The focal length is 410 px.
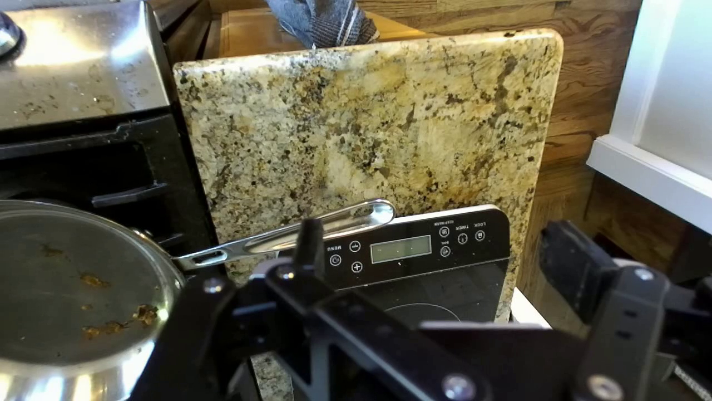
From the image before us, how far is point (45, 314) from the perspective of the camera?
42.5 centimetres

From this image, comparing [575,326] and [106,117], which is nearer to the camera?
[106,117]

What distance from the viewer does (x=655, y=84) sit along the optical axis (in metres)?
1.580

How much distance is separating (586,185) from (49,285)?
6.884ft

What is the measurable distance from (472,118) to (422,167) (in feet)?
0.269

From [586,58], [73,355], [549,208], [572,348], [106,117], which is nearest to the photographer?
[572,348]

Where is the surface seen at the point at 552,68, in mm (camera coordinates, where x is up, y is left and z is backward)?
(157, -228, -482)

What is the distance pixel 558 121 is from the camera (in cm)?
171.1

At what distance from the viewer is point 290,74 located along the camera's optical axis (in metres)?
0.401

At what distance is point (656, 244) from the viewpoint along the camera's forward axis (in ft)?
5.531

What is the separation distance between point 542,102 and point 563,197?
1.649 m

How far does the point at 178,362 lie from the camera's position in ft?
0.271

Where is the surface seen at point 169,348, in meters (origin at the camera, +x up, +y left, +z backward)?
(-0.031, 0.040, -0.086)

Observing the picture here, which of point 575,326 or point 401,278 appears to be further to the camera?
point 575,326

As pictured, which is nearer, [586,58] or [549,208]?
[586,58]

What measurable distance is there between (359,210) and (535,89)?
0.288 meters

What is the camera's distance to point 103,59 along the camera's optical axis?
34.2 centimetres

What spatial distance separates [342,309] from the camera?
0.305ft

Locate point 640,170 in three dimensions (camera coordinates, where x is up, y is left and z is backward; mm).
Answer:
(123, -1127, -1631)

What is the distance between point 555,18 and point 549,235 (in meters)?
1.608

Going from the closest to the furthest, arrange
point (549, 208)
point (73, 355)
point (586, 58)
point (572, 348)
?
point (572, 348) < point (73, 355) < point (586, 58) < point (549, 208)

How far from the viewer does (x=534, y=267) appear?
217.3 centimetres

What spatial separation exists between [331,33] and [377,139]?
0.144 metres
